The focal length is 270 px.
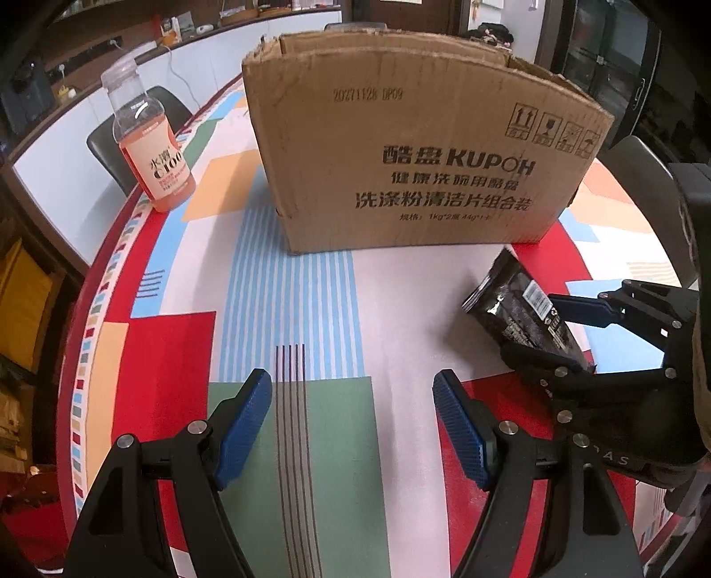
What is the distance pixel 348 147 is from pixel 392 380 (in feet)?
0.45

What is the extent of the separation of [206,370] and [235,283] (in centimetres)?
7.2

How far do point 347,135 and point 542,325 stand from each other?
0.16 metres

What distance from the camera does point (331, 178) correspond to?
0.480 feet

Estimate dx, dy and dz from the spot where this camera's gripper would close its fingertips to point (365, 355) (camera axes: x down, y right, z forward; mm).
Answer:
(-1, 9, 43)

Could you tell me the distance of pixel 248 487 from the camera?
0.432 feet

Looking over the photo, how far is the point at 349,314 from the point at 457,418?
0.367 feet

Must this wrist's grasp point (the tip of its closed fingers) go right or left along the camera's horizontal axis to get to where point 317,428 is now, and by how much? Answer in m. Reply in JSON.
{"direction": "left", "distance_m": 0.021}

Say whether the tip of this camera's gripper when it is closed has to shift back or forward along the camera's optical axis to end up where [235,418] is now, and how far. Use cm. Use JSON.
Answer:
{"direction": "back", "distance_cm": 4.8}

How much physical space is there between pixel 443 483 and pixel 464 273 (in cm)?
15.3

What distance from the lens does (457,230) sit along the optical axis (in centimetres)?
19.5

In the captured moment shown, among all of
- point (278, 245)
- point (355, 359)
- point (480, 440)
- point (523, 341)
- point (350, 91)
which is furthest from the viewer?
point (278, 245)

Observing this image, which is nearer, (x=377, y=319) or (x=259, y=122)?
(x=259, y=122)

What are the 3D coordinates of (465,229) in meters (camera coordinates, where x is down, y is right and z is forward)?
(-0.057, 0.088, 0.195)

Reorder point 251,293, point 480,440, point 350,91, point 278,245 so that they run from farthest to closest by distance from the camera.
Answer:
point 278,245
point 251,293
point 350,91
point 480,440

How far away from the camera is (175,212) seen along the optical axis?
255 mm

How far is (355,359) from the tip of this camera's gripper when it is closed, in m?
0.04

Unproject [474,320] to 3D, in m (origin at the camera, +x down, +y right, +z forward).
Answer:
(0.013, 0.088, 0.183)

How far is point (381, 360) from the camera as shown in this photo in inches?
6.76

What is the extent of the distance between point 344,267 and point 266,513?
0.18 m

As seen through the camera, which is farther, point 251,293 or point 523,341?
point 251,293

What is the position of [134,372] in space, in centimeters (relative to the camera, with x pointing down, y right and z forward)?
(5.7, -17.8, 16.5)

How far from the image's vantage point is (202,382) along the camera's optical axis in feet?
0.54

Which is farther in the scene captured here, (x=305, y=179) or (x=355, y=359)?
(x=355, y=359)

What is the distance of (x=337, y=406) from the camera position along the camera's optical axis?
158 mm

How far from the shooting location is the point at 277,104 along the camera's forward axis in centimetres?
10.1

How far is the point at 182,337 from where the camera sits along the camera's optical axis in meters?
0.18
